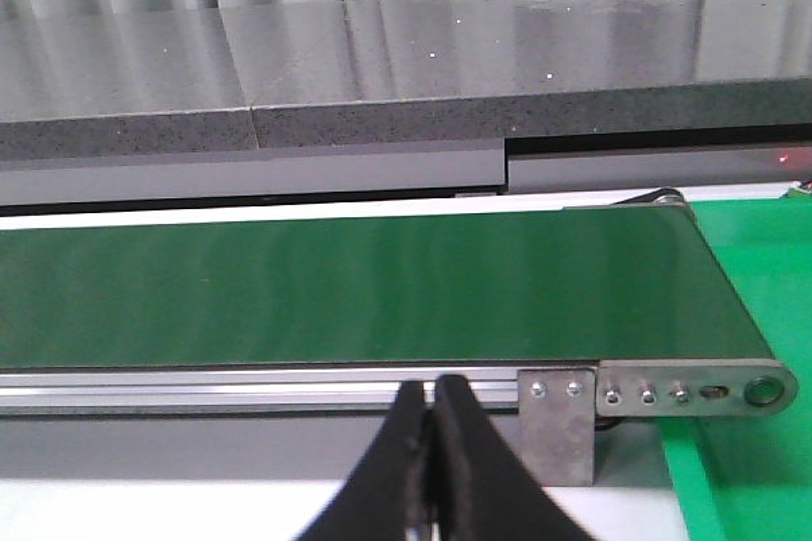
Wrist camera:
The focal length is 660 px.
Q: If you stood where the camera is, facing the same way, which way, left or right, would you turn your head to look straight at the green tray at [769, 479]?
Options: left | right
A: right
Q: To tow the green tray at [769, 479] toward the nearer side edge of the picture, do you pull it right?
Options: no | yes
A: yes
Q: Suppose two grippers wait at opposite side edges of the image. Which one, left or right, has the shorter reach to the metal bracket?
Options: right | left
A: right
